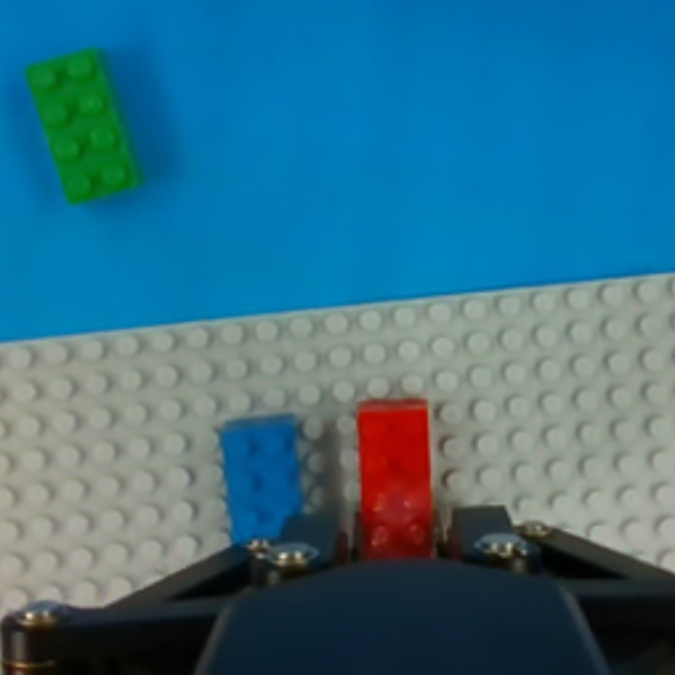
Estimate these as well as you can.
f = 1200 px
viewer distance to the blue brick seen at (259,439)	26.6 cm
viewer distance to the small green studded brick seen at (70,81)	26.4 cm
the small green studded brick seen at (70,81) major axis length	3.1 cm
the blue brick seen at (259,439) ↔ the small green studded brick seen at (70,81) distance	8.9 cm
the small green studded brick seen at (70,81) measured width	1.6 cm
